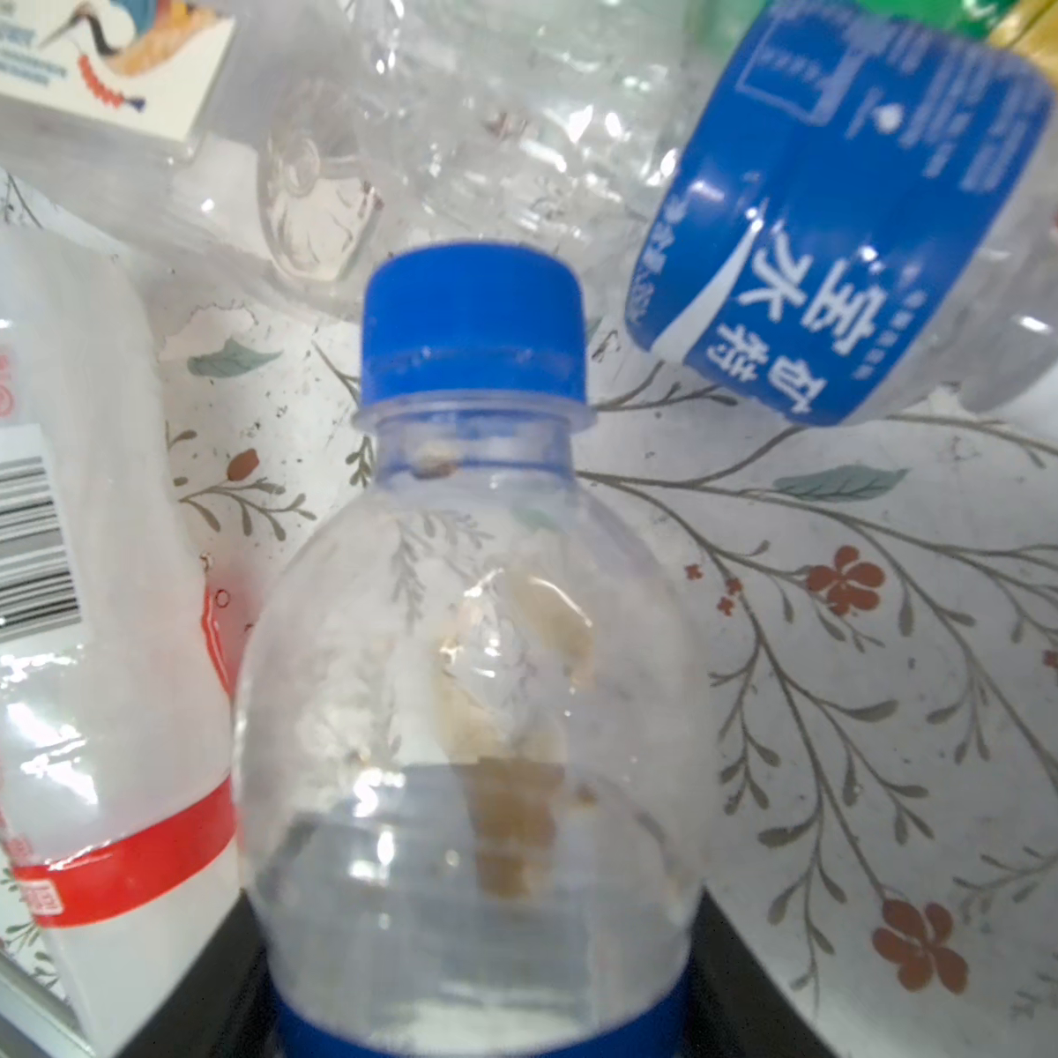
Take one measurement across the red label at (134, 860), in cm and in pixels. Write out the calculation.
True span ≈ 1.4 cm
Opposite edges: (125, 838), (150, 900)
Apparent span = sqrt((150 - 125)^2 + (900 - 838)^2) = 67 px
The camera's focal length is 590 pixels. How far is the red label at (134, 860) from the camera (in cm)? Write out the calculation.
Depth = focal length * true span / apparent span = 590 * 1.4 / 67 = 12.3 cm
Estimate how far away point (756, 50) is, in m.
0.09
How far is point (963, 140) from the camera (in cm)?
8.5
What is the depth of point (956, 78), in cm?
8.7
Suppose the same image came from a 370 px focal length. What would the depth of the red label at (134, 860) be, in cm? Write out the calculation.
Depth = focal length * true span / apparent span = 370 * 1.4 / 67 = 7.7 cm
